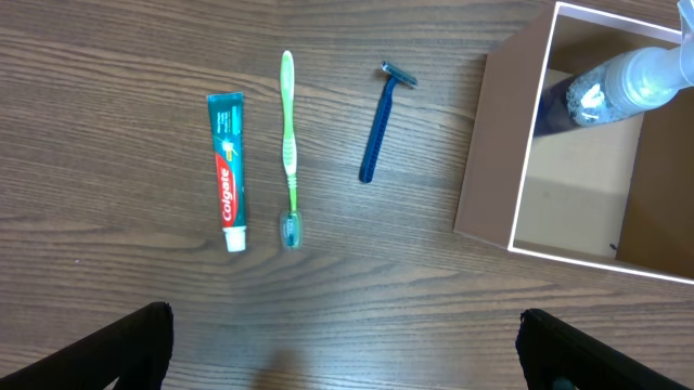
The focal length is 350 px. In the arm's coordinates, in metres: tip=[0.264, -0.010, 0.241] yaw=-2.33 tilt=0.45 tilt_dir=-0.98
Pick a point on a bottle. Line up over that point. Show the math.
Bottle: at (637, 81)
Spot straight below the gripper: (319, 225)
Offset right in the image: about 0.206 m
Offset up in the image: about 0.110 m
Image right, in the arm's axes = (cos(yaw), sin(yaw)) = (cos(-2.33), sin(-2.33)) = (-0.688, -0.725)
Image up, in the arm's axes = (-sin(yaw), cos(yaw)) = (0.725, -0.688)
Move = offset right * image right + offset up * image up = 0.206 * (-0.688, -0.725) + 0.110 * (0.725, -0.688) = (-0.062, -0.225) m
Goal = tip + move = (0.264, -0.010) + (-0.062, -0.225) = (0.202, -0.235) m
Length of the move = sqrt((-0.062)^2 + (-0.225)^2) = 0.233 m
Lined up before the move (within 0.02 m)? 0.233 >= 0.02, so no
